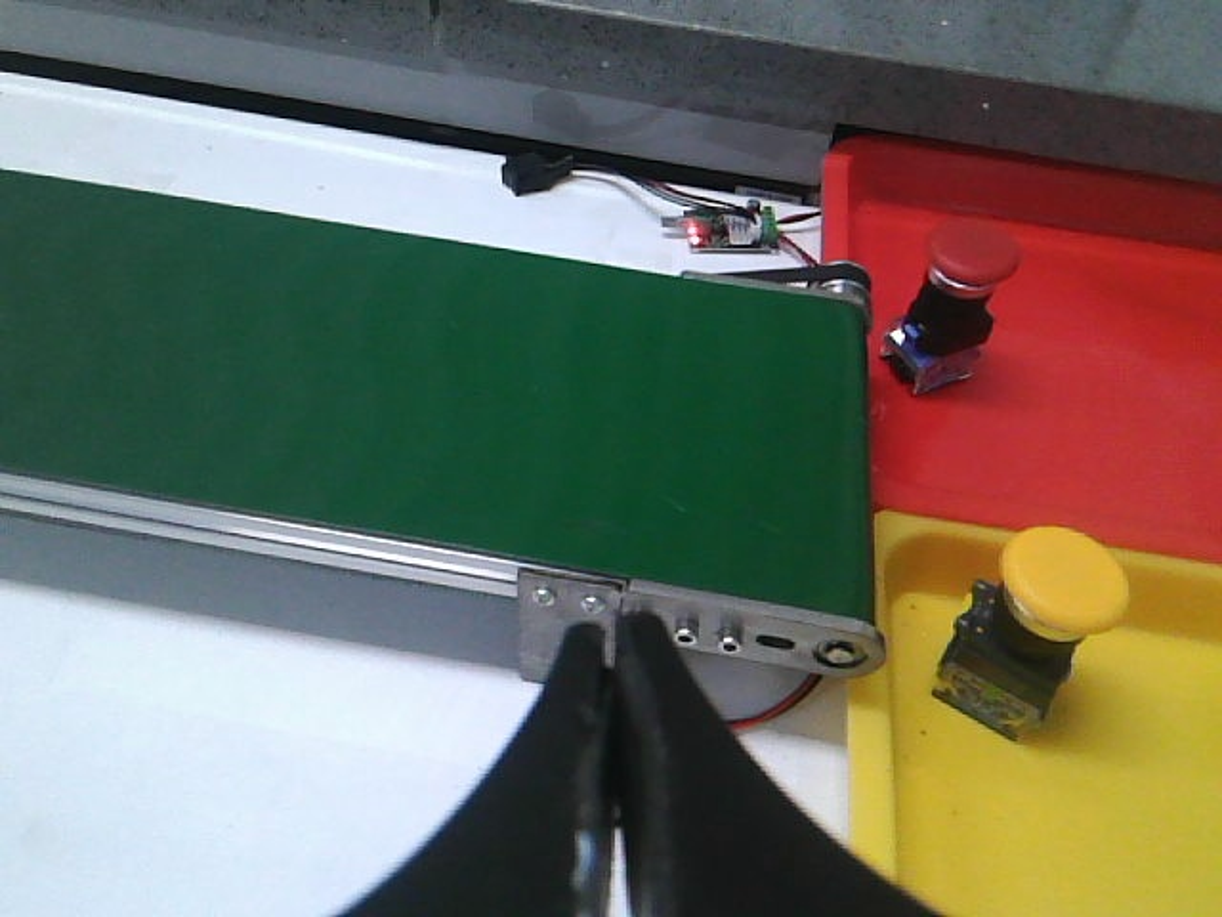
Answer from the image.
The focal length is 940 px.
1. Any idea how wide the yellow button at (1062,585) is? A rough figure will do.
37 mm, roughly.
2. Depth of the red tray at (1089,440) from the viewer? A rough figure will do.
427 mm.
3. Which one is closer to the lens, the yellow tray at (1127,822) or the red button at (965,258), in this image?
The yellow tray, it seems.
